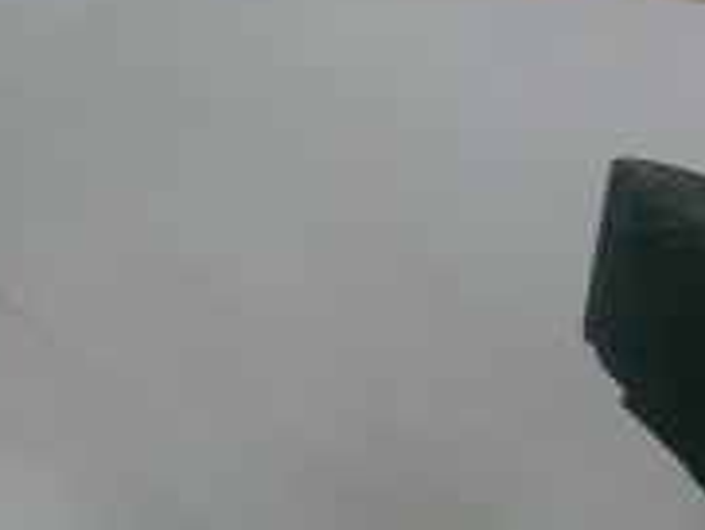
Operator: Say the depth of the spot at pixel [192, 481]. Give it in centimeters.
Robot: roughly 19 cm
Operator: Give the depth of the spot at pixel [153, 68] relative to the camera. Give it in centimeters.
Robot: roughly 28 cm
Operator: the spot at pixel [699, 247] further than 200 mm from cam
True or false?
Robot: false
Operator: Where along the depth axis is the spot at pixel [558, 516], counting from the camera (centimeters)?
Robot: roughly 19 cm
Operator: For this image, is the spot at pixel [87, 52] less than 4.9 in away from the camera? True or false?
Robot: false
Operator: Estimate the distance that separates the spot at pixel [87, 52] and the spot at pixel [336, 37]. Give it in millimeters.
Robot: roughly 89 mm
